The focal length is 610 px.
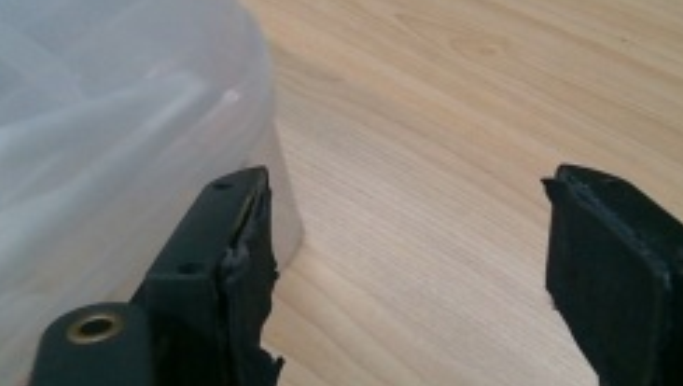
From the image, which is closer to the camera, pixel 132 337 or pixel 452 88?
pixel 132 337

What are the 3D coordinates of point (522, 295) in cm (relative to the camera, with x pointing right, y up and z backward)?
(7.8, -4.4, -26.1)

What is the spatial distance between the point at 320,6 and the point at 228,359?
33.1 cm

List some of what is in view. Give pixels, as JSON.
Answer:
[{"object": "box wall", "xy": [6, 99]}]

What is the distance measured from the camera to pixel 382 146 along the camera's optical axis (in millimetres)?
312

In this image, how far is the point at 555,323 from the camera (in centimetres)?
25.2

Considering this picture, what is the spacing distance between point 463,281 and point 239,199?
19.0 centimetres

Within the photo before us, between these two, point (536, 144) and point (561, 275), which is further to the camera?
point (536, 144)

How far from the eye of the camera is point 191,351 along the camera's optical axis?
7.4cm

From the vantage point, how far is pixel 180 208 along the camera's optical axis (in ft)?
0.628

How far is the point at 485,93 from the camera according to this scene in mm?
324

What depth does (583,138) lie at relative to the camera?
30.1 cm

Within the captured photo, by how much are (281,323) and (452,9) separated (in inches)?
8.48

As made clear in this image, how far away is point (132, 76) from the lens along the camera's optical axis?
0.167 m

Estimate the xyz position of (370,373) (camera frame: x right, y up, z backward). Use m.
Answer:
(0.012, -0.073, -0.250)

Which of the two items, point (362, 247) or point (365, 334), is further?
point (362, 247)

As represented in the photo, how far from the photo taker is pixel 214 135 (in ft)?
0.626

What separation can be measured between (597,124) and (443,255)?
11.0 cm
